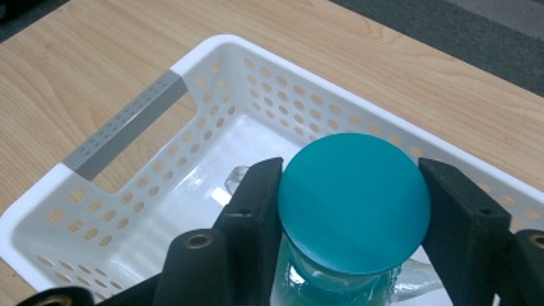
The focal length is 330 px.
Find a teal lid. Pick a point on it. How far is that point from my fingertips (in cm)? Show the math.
Where the fingertips would meet: pixel (346, 187), depth ≈ 11.2 cm
Teal lid: pixel (353, 190), depth ≈ 8.4 cm
Ahead = object depth − fingertip depth = 8.4 − 11.2 = -2.8 cm
Right of the fingertips ≈ 0.0 cm
Down from the fingertips ≈ -0.1 cm
Distance = √(ahead² + right² + down²) = √((-2.8)² + 0.0² + (-0.1)²) = 2.8 cm
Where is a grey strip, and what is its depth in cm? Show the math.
Position in the image: (97, 152)
Opposite edges: (76, 171), (179, 77)
Apparent size = √((179 − 76)² + (171 − 77)²) = 139 px
Actual size ≈ 7.7 cm
Depth = focal length × actual size / apparent size = 330 × 7.7 / 139 = 18.3 cm
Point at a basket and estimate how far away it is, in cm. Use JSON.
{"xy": [88, 235], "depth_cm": 19.8}
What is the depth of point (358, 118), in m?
0.202
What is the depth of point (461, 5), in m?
1.260
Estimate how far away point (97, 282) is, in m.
0.186
